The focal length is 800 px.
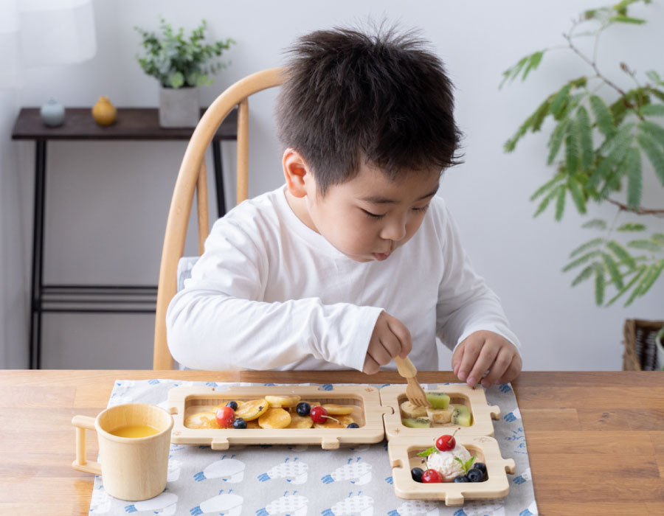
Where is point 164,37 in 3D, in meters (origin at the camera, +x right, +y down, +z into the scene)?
(-0.43, -0.56, 2.04)

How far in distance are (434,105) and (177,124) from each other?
43.7 inches

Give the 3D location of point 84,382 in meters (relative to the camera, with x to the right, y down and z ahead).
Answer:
(-0.30, 0.15, 0.97)

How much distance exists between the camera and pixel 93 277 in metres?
2.24

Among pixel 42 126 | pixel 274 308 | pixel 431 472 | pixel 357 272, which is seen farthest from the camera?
pixel 42 126

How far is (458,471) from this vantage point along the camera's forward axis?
0.79 metres

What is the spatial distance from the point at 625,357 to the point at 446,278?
1.13m

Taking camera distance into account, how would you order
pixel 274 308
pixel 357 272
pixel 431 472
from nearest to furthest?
pixel 431 472 → pixel 274 308 → pixel 357 272

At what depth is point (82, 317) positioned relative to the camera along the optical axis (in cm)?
228

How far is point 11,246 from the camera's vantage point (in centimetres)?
209

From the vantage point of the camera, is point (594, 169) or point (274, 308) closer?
point (274, 308)

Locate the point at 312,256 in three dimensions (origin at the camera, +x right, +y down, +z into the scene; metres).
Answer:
(-0.03, 0.00, 1.17)

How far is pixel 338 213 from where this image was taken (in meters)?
1.01

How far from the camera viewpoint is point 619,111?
204 centimetres

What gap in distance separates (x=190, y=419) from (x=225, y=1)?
1411mm

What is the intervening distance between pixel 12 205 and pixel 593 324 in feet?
5.45

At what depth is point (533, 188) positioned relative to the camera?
2.20 metres

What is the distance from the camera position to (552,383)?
39.7 inches

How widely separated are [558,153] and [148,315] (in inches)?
48.4

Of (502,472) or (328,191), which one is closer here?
(502,472)

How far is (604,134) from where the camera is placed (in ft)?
6.54

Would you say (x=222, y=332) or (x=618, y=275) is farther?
(x=618, y=275)

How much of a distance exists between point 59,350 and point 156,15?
989 millimetres
